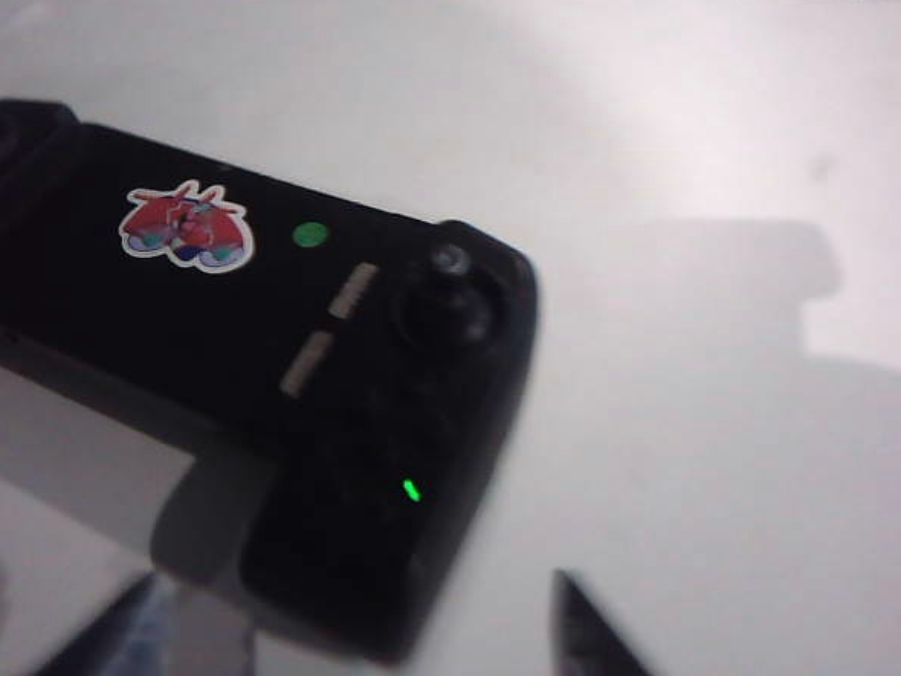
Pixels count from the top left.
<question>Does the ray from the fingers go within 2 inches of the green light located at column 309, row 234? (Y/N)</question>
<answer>Y</answer>
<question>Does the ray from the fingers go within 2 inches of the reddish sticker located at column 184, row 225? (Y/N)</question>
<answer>N</answer>
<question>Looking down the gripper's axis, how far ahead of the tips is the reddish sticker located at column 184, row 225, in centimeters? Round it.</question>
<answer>13 centimeters</answer>
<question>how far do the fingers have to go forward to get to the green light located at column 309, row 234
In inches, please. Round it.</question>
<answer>5 inches</answer>
